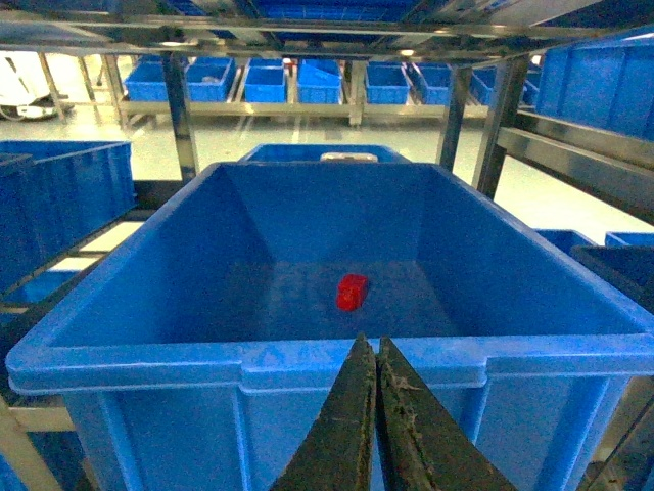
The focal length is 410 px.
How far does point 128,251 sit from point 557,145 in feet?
2.45

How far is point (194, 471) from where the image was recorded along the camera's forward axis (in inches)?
9.21

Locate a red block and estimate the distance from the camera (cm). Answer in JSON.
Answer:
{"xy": [353, 292], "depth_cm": 55.2}

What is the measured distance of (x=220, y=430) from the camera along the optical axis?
217mm

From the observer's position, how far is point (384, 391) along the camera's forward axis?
81 mm

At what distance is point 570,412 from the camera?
0.23 metres

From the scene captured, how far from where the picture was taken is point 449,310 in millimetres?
546

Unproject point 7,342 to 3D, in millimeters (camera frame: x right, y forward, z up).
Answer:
(-323, 396, -88)

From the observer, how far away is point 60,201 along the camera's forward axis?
74.2 cm

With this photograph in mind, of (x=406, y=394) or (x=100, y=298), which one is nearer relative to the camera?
(x=406, y=394)

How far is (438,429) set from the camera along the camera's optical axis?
0.07 m

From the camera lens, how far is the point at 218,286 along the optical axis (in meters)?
0.56

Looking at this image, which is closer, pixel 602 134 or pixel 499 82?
pixel 602 134

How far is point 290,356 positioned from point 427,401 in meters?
0.13

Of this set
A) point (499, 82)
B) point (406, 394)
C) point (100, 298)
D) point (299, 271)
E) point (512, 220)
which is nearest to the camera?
point (406, 394)

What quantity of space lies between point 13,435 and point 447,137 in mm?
975

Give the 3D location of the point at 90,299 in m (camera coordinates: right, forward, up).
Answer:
(-0.151, 0.247, -0.028)

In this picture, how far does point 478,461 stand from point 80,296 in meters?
0.26
